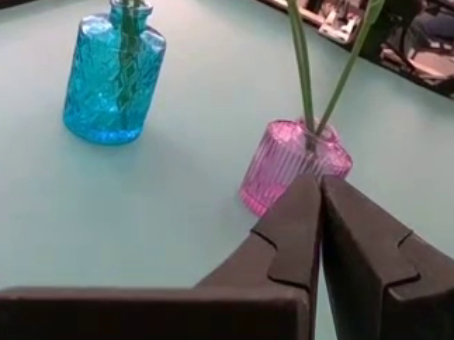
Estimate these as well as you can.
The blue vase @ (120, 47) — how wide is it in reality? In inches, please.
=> The blue vase @ (120, 47): about 2.4 in.
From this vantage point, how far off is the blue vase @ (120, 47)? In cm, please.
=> The depth is 33.1 cm.
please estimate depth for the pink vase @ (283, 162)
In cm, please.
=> Approximately 33.1 cm.
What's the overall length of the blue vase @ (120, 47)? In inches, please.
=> around 4.4 in
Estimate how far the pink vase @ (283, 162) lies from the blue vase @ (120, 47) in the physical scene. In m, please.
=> 0.145 m
